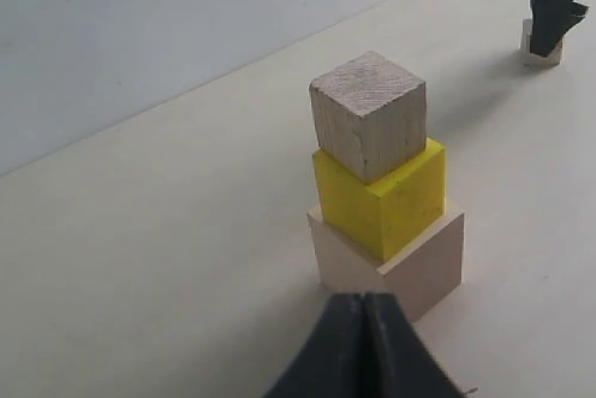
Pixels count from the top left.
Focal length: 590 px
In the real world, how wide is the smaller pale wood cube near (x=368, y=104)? Approximately 7.4 cm
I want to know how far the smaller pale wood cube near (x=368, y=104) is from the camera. Approximately 32.1 cm
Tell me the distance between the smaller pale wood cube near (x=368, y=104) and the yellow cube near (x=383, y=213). Approximately 6.9 cm
